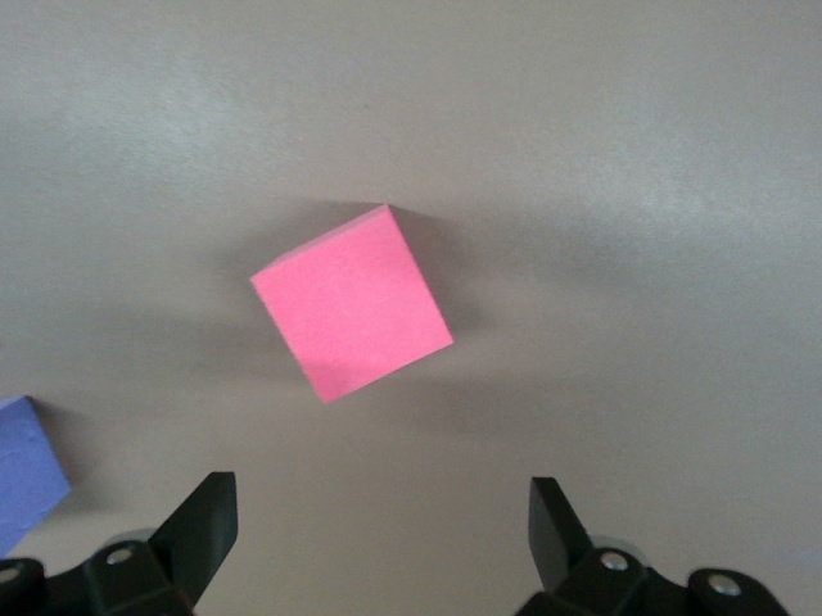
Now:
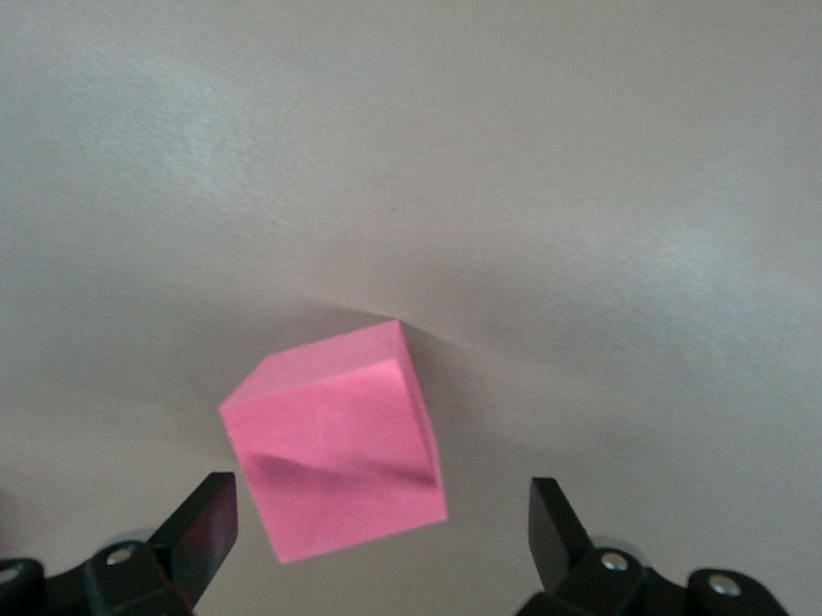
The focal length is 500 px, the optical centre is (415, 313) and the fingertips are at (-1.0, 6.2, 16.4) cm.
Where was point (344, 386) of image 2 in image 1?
[351, 243]
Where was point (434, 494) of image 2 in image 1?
[440, 320]
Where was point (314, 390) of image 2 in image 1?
[326, 251]
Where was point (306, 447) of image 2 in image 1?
[327, 299]
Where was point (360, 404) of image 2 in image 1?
[365, 256]
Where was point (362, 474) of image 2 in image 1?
[377, 314]
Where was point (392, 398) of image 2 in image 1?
[391, 245]
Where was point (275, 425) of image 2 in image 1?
[299, 285]
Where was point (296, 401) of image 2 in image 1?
[312, 261]
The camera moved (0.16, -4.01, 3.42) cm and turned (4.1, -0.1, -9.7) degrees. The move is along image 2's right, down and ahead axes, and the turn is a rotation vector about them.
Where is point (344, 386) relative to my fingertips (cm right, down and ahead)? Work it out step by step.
Match in image 1: (351, 243)
Lens distortion: small
Corrected for the turn = (351, 243) rotated by (-4.1, 0.1, 9.7) degrees = (362, 269)
Parallax in y = 269 - 386 = -117 px
Pixels from centre = 269 - 313 = -44 px
Depth = (focal length · move down - pixels from centre · move ahead) / parallax = (500 · (-4.01) - (-44) · 3.42) / (-117) = (-2005 - (-150.48)) / (-117) = -1854.52 / (-117) = 15.9 cm
Right of the camera = (x - centre x) · depth / focal length = (344 - 415) · 15.9 / 500 = -2.3 cm
Down from the camera = (y - centre y) · depth / focal length = (386 - 313) · 15.9 / 500 = 2.3 cm
Offset = (right, down, depth) - fingertips = (-2.3, 2.3, 15.9) - (-1.0, 6.2, 16.4) = (-1.3, -3.9, -0.5) cm
Between the fingers? no
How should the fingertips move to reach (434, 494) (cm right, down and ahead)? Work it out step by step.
Match in image 1: (440, 320)
Lens distortion: small
Corrected for the turn = (440, 320) rotated by (-4.1, 0.1, 9.7) degrees = (436, 360)
Parallax in y = 360 - 494 = -134 px
Pixels from centre = 360 - 313 = 47 px
Depth = (focal length · move down - pixels from centre · move ahead) / parallax = (500 · (-4.01) - 47 · 3.42) / (-134) = (-2005 - 160.74) / (-134) = -2165.74 / (-134) = 16.2 cm
Right of the camera = (x - centre x) · depth / focal length = (434 - 415) · 16.2 / 500 = 0.6 cm
Down from the camera = (y - centre y) · depth / focal length = (494 - 313) · 16.2 / 500 = 5.9 cm
Offset = (right, down, depth) - fingertips = (0.6, 5.9, 16.2) - (-1.0, 6.2, 16.4) = (1.6, -0.3, -0.2) cm
Between the fingers? yes
